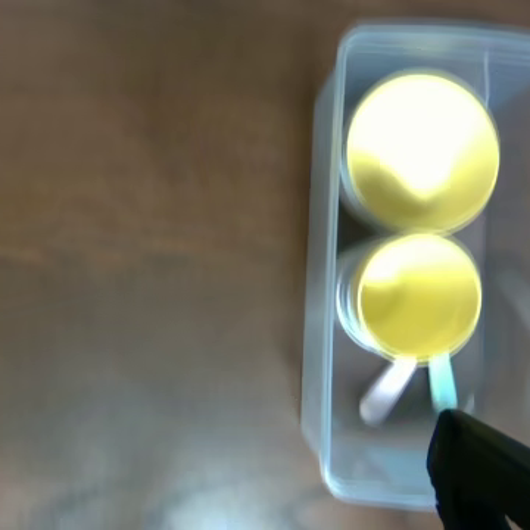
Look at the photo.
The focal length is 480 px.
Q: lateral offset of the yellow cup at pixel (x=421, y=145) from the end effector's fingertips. Right 18.4 centimeters
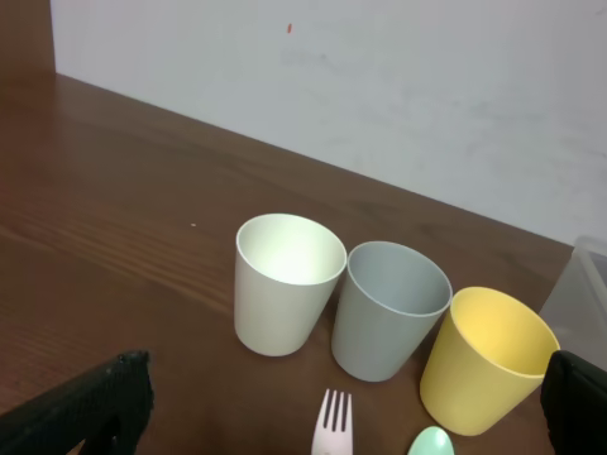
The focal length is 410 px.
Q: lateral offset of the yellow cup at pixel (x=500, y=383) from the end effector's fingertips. Right 9.5 centimeters
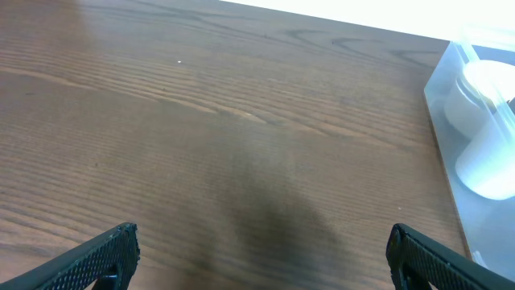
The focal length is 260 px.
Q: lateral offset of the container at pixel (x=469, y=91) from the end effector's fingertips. Right 21.8 centimeters
